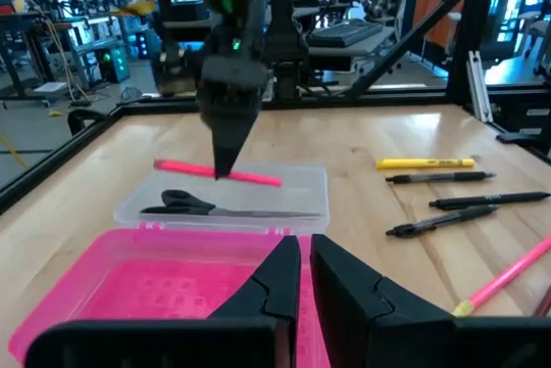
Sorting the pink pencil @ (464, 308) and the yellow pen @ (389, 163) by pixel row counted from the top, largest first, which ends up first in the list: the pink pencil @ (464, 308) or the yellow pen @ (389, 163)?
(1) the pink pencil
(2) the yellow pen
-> 1
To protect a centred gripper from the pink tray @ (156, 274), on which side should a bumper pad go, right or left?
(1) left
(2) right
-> 1
